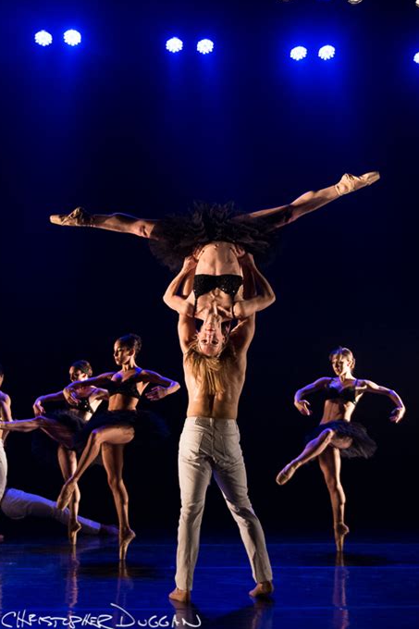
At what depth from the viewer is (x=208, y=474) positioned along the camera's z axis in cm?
413

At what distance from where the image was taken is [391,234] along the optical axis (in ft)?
29.3

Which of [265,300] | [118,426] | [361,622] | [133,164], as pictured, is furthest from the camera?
[133,164]

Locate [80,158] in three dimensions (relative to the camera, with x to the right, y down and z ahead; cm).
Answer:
(-135, -163, 856)

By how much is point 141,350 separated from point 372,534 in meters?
3.06

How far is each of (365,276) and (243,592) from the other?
5.16 metres

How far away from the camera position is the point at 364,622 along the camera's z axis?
356 centimetres

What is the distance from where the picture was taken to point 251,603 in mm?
4042

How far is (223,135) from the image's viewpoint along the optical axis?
869 centimetres

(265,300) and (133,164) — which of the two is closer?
(265,300)

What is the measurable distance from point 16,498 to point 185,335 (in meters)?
3.82

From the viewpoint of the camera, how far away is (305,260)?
8.92 metres

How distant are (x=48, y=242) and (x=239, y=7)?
10.1 feet

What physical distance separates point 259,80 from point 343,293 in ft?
8.00

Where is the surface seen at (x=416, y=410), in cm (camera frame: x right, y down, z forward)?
(231, 107, 918)

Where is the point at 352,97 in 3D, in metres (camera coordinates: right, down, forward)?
(1.52, -2.30, 8.70)

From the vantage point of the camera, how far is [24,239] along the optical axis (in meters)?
8.51

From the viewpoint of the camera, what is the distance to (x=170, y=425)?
9.01 m

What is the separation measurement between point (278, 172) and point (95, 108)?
80.1 inches

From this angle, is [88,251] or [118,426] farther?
[88,251]

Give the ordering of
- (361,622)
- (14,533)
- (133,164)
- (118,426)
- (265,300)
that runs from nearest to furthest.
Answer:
(361,622)
(265,300)
(118,426)
(14,533)
(133,164)

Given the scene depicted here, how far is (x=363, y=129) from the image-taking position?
28.6 ft

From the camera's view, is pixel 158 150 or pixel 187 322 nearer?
pixel 187 322
